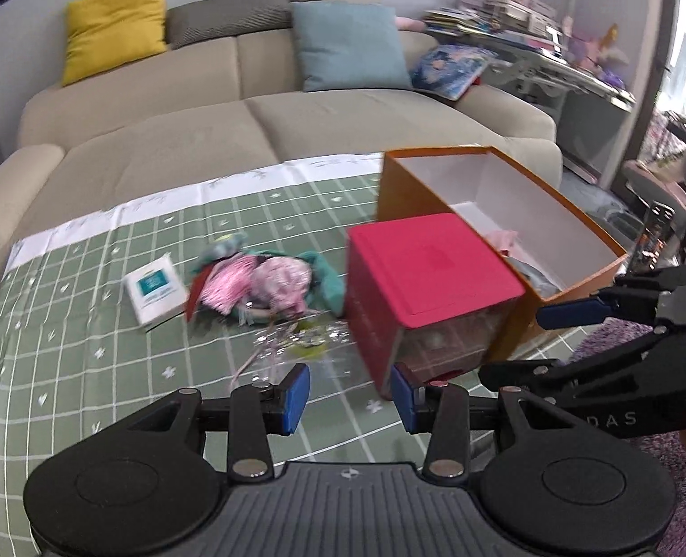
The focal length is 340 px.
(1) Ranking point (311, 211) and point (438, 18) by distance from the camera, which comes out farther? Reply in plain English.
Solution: I'd go with point (438, 18).
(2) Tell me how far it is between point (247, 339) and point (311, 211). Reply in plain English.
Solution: Straight line: 244 millimeters.
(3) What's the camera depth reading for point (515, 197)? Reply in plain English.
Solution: The camera is 466 millimeters from point (515, 197).
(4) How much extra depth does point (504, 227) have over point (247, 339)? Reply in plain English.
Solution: Roughly 165 millimeters.
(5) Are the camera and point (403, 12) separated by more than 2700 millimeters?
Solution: no
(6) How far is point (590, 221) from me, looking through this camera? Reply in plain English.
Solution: About 347 millimeters from the camera.
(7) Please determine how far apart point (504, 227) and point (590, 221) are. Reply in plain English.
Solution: Close to 166 millimeters.
